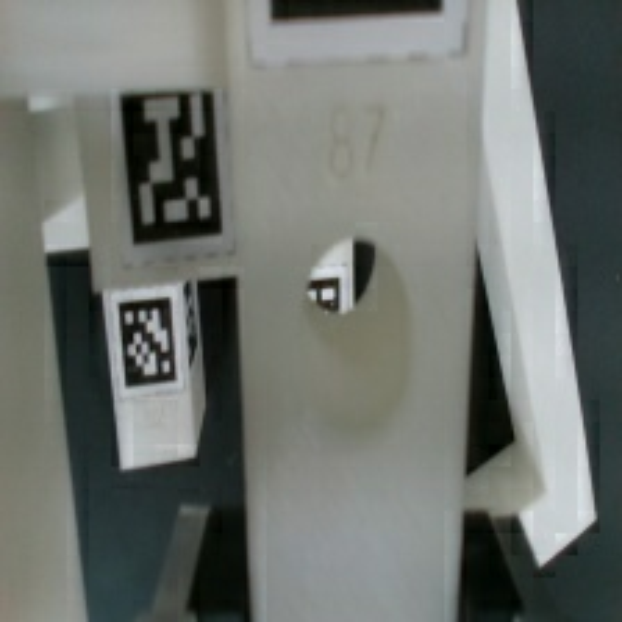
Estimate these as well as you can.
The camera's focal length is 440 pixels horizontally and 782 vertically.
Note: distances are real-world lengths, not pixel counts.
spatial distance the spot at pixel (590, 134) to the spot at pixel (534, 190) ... 53 millimeters
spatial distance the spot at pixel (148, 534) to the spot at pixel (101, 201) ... 152 millimeters
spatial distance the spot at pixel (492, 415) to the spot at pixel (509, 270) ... 59 millimeters
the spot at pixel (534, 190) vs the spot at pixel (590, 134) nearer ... The spot at pixel (534, 190)
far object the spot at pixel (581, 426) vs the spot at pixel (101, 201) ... The spot at pixel (581, 426)
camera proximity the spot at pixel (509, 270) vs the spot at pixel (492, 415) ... The spot at pixel (509, 270)
